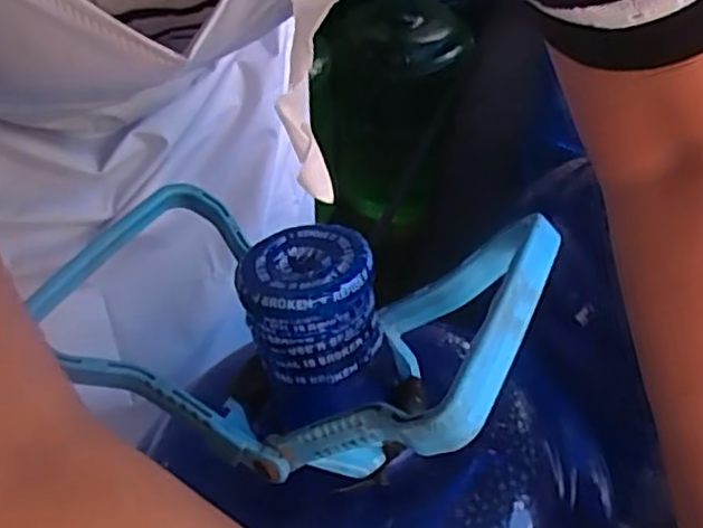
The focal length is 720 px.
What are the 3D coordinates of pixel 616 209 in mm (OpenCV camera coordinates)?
(122, -25, 334)

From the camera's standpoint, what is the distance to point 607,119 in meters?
0.304

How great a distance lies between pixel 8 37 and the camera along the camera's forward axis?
23.9 centimetres

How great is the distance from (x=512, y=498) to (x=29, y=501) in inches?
7.88

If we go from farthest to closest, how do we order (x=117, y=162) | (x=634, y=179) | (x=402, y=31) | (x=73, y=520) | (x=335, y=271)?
(x=402, y=31) → (x=117, y=162) → (x=634, y=179) → (x=335, y=271) → (x=73, y=520)

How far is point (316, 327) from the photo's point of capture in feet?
0.932

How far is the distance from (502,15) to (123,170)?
978 millimetres

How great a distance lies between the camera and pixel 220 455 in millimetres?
312

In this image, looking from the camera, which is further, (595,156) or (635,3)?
(595,156)

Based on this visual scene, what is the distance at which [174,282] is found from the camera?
554 mm

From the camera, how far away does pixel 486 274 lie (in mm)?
298

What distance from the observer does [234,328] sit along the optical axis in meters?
0.558

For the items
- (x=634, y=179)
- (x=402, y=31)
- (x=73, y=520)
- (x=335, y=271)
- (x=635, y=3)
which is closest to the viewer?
(x=73, y=520)

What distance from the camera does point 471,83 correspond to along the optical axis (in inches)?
51.71

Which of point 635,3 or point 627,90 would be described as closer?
point 635,3

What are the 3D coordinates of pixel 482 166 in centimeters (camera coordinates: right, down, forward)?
(23.7, -17.7, 131.6)

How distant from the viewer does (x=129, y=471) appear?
0.221 m

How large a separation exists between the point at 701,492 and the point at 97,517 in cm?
24.0

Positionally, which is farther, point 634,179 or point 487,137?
point 487,137

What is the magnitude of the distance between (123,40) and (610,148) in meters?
0.206

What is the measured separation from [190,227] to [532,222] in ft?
1.087

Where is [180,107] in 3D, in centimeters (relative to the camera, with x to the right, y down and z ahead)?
(-11.4, -10.4, 48.4)

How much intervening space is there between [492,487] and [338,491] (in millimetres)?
67
